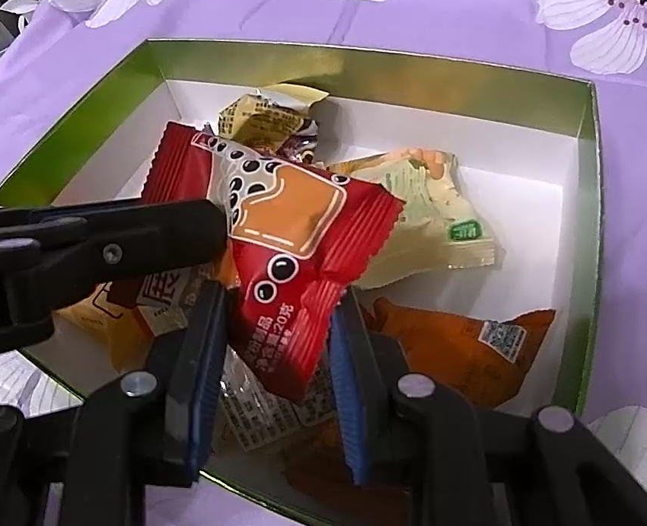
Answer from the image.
Checking point (132, 143) against point (222, 146), the one with less depth is point (222, 146).
The camera's distance to point (294, 81) comes out to 245 mm.
In this photo, of point (6, 58) and point (450, 344), the one closer to the camera is point (450, 344).
From the viewpoint of this photo, point (136, 66) is 259 mm away.
The z-distance from the camera to point (435, 481) is 61 mm.
